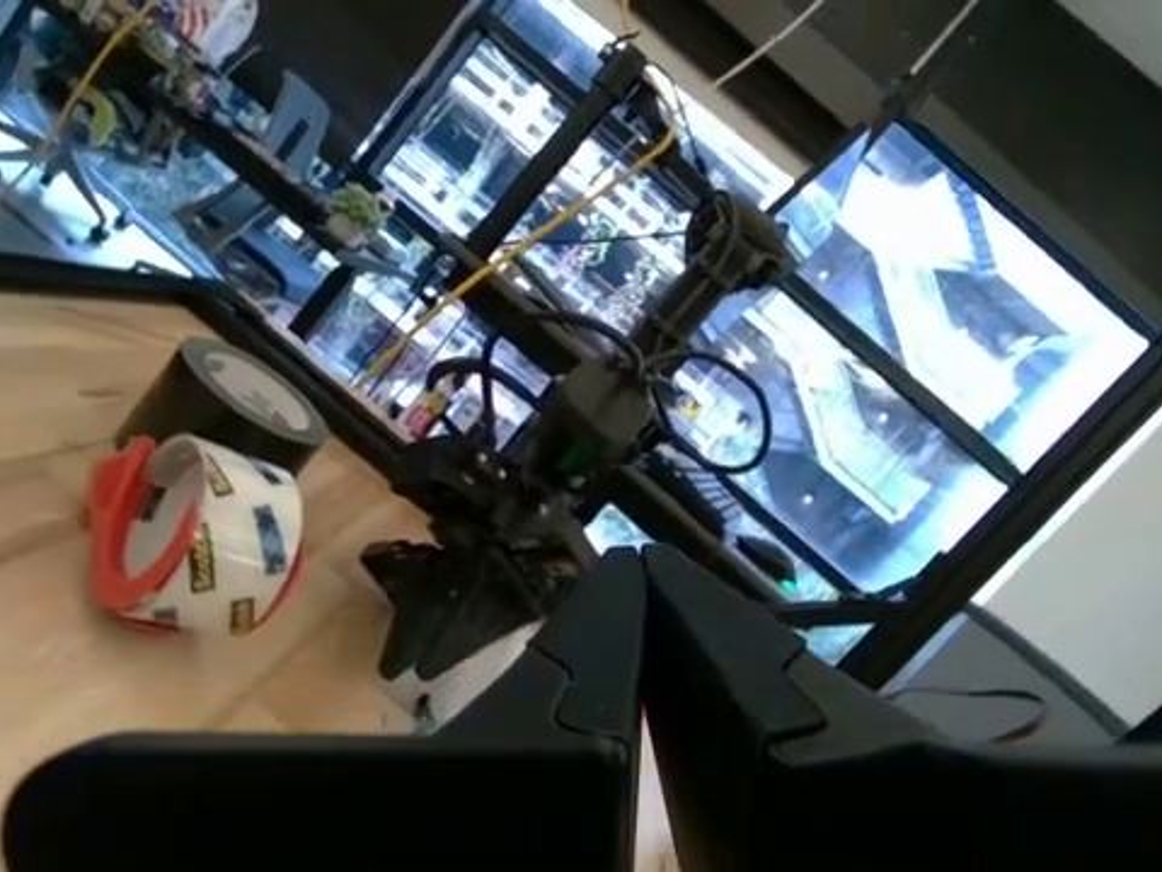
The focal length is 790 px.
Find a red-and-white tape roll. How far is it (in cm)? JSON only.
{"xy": [194, 507], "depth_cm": 33.9}
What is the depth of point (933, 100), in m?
3.349
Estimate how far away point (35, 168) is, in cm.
329.8
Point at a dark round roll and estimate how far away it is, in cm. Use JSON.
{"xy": [216, 398], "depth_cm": 45.8}
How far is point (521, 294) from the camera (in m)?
1.221
